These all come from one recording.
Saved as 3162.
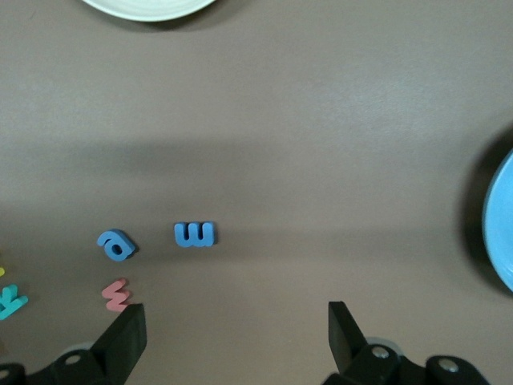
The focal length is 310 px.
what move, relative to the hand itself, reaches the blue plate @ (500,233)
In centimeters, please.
23.6 cm to the right, 0.9 cm up and 12.0 cm forward to get there.
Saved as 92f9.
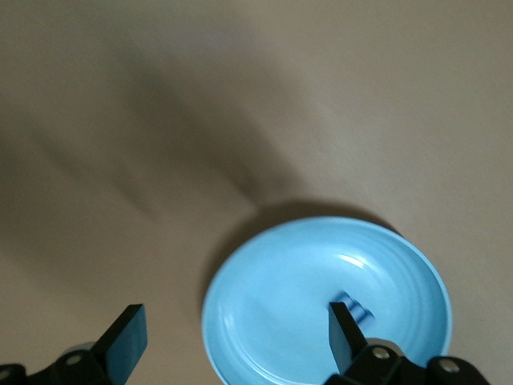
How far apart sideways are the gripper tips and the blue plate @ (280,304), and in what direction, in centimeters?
3.0 cm to the right.
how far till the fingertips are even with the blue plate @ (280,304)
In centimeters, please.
Roughly 9.4 cm.
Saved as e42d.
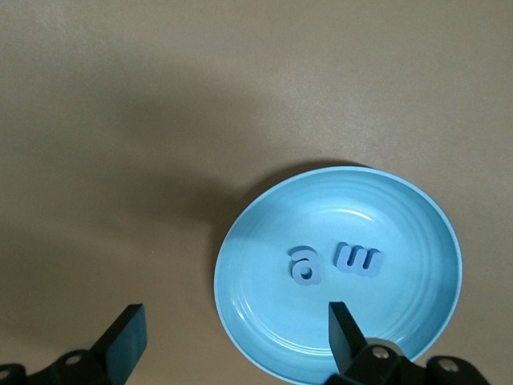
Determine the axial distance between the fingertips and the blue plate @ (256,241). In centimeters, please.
I'd say 9.0 cm.
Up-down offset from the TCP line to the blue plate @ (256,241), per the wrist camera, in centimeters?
1.1 cm up in the tool frame.
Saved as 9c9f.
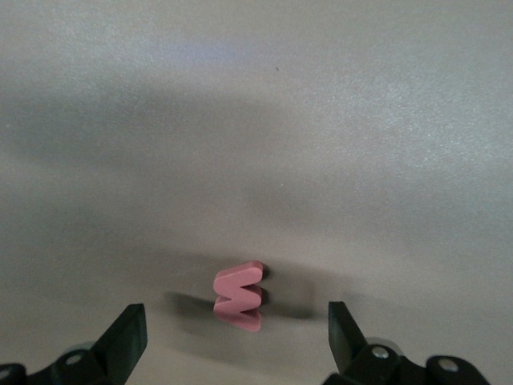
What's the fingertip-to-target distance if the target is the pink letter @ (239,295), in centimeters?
The gap is 1.5 cm.
